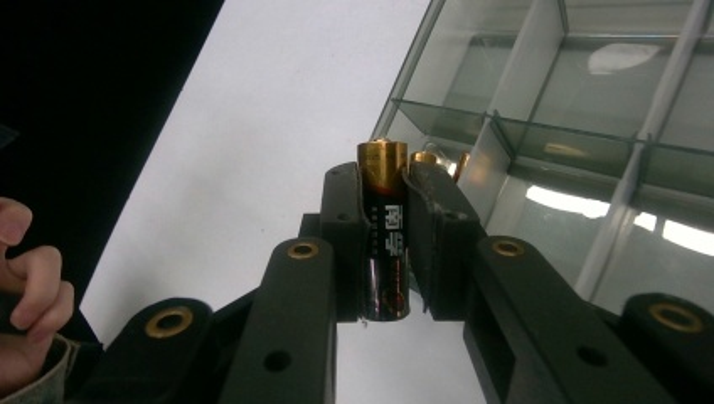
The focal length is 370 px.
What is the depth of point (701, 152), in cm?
10.0
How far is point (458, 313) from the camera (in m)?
0.085
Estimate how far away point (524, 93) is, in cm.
15.7
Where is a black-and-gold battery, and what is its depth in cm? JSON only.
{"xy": [379, 154], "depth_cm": 9.5}
